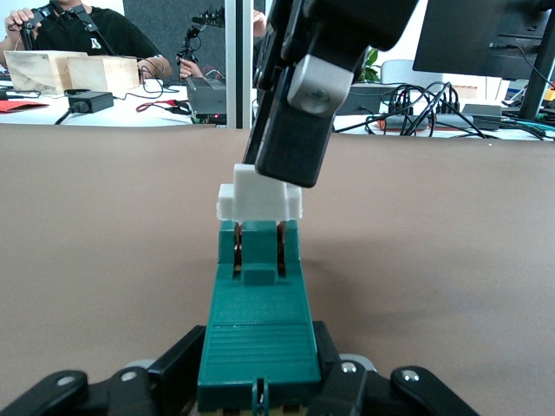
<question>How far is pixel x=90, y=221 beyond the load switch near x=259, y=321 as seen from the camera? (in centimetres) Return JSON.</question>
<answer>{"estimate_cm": 13.2}</answer>
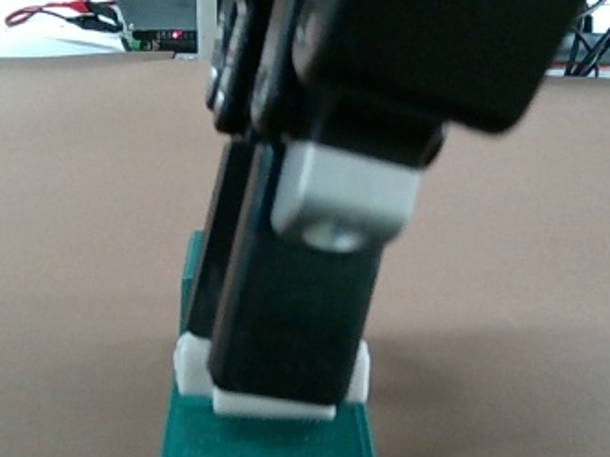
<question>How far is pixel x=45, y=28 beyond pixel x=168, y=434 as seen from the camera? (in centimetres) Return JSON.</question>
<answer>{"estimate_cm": 54.5}</answer>
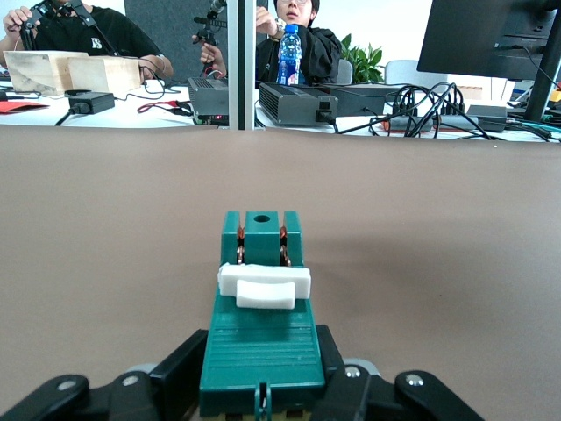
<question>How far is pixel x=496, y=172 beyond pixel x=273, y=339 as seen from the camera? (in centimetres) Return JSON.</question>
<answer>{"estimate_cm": 31.0}</answer>
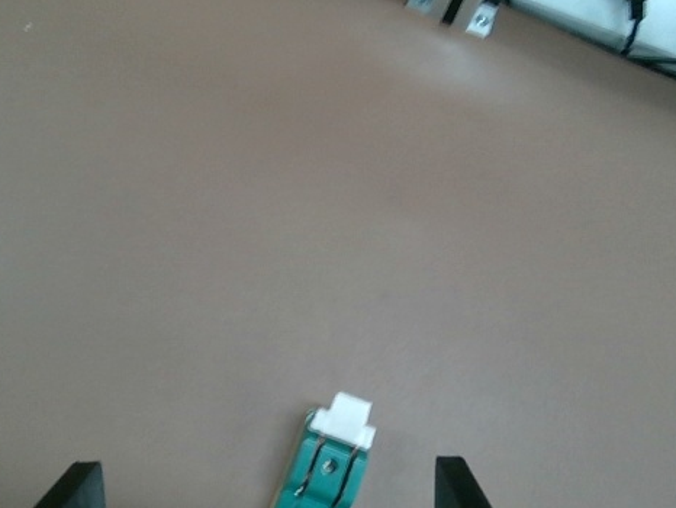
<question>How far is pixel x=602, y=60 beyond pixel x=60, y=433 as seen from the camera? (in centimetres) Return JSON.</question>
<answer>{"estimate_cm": 16.2}</answer>
